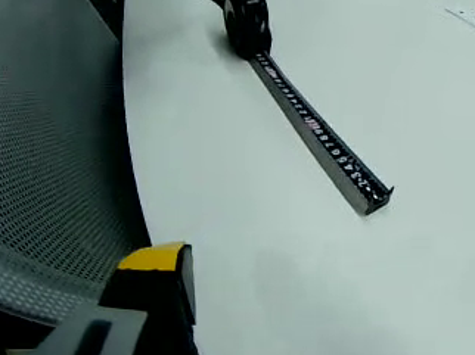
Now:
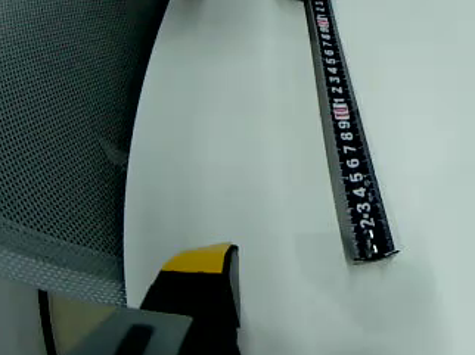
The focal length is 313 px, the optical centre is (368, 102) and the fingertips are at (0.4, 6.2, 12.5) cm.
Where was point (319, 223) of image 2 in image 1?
[321, 207]
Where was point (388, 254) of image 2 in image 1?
[386, 198]
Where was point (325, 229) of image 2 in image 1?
[328, 207]
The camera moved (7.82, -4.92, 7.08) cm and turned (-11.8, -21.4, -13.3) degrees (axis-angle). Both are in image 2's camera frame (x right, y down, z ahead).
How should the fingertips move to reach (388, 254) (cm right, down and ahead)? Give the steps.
Same point in image 1: (386, 198)
Lens distortion: too large to triangulate
Estimated depth ≈ 16.1 cm
Right of the camera ≈ 1.1 cm
Down from the camera ≈ 8.6 cm
From the fingertips = (right, down, depth) - fingertips = (1.1, 8.6, 16.1) - (0.4, 6.2, 12.5) = (0.7, 2.4, 3.6) cm
Between the fingers? no
